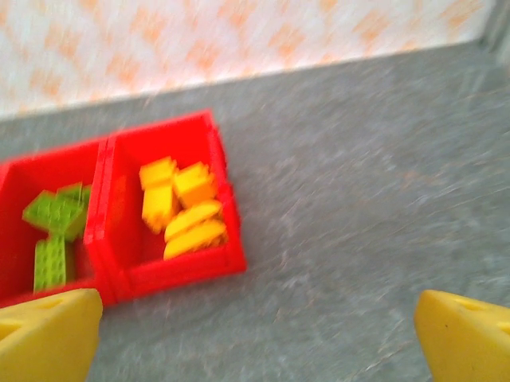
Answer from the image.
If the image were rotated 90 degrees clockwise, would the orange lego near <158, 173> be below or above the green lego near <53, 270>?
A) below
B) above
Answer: A
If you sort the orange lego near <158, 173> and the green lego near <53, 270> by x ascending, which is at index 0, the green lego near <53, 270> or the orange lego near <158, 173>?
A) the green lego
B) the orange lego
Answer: A
